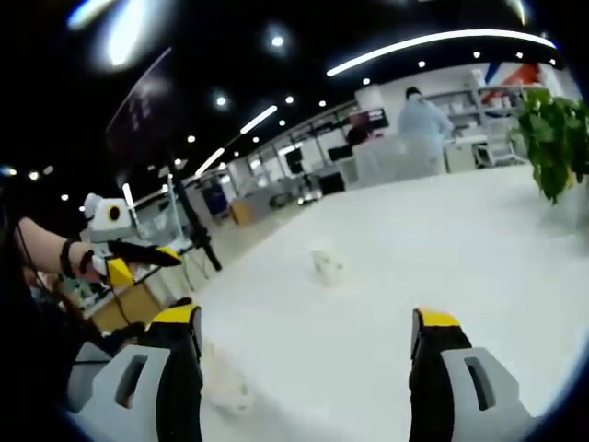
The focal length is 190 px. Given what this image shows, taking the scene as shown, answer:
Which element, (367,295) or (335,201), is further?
(335,201)

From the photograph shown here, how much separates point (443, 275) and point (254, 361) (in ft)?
1.101

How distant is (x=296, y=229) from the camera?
2.646ft

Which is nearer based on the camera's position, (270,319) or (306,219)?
(270,319)

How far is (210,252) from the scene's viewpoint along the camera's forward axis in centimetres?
75.4

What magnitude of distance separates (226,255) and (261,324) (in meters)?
3.466

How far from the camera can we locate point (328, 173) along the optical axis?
462.3 cm

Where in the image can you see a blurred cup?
(225,389)

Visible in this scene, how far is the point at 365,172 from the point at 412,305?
951mm

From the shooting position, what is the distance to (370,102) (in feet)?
13.413

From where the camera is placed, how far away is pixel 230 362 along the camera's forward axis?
9.69 inches

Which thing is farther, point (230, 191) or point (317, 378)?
point (230, 191)

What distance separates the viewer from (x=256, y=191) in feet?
17.289

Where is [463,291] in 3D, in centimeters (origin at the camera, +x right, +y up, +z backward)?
(23.9, -10.1, -20.9)

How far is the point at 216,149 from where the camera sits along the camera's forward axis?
16.055ft

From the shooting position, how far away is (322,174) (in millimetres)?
4815

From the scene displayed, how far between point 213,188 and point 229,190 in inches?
19.84

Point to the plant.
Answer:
(557, 138)

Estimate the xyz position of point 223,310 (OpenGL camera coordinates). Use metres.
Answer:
(-0.194, -0.207, -0.406)
